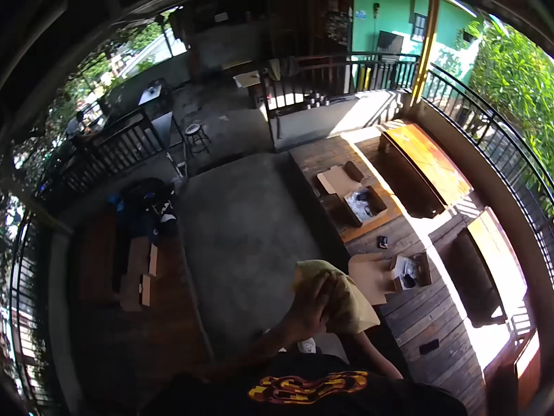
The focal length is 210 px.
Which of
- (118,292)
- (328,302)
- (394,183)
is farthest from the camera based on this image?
(394,183)

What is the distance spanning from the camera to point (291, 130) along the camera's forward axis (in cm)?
196.6

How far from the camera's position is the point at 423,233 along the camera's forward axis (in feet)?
4.68

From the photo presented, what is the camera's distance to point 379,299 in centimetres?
121.7

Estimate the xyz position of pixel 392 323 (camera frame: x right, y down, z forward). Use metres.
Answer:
(0.796, 0.800, 1.160)

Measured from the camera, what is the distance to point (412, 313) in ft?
3.83

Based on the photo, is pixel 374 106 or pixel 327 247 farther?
pixel 374 106

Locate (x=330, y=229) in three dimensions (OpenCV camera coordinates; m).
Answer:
(0.406, 0.166, 1.586)

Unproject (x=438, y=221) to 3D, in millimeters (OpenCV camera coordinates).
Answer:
(1342, 102, 1400)

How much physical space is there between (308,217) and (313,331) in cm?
133.3

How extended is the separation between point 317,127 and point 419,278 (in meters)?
1.64

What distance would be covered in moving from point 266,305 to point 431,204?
5.127 ft

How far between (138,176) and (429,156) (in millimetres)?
2652

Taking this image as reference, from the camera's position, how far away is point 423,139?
166.1 cm

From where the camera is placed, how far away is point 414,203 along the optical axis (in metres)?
1.53

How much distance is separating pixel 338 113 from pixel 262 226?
134.3 cm

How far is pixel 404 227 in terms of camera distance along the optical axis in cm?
148.8

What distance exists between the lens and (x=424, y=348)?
38.49 inches

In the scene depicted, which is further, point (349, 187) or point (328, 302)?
point (349, 187)

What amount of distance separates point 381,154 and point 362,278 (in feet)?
3.88

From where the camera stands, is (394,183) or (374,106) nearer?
(394,183)

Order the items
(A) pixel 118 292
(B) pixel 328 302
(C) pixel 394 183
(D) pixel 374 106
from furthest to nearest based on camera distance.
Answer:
1. (D) pixel 374 106
2. (C) pixel 394 183
3. (A) pixel 118 292
4. (B) pixel 328 302

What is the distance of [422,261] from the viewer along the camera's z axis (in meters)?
1.26
